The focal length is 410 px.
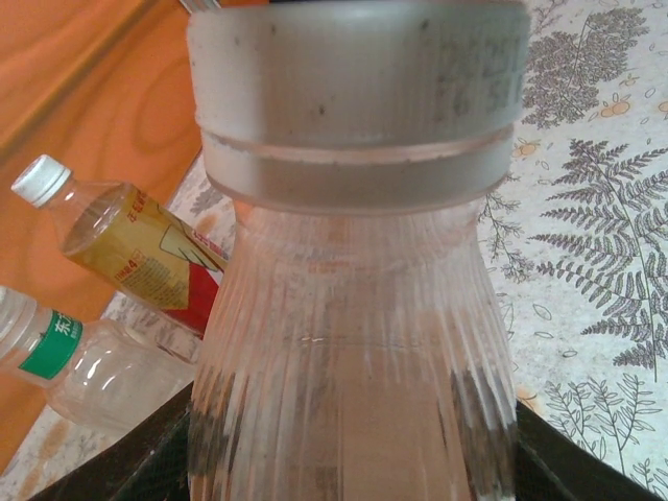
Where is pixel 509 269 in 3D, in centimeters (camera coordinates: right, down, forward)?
(10.5, 1.2, 24.2)

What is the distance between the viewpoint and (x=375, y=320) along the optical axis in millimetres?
61

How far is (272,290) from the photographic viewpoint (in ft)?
0.211

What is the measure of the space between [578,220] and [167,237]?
264 millimetres

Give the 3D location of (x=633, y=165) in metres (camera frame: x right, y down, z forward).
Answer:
(0.176, -0.050, 0.238)

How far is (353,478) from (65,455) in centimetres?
43.6

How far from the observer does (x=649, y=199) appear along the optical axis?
22.1cm

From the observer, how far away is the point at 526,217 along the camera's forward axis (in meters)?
0.256

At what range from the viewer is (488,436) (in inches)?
2.47

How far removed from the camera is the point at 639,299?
19.6 centimetres

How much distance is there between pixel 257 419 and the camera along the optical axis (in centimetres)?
6.1

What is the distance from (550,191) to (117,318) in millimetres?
466

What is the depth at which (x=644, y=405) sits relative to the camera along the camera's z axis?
17.2cm

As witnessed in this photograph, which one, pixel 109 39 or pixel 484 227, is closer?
pixel 484 227

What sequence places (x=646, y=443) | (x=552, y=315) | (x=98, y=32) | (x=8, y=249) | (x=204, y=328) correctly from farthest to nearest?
1. (x=98, y=32)
2. (x=8, y=249)
3. (x=204, y=328)
4. (x=552, y=315)
5. (x=646, y=443)

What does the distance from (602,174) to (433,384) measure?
9.62 inches

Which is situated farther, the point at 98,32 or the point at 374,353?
the point at 98,32
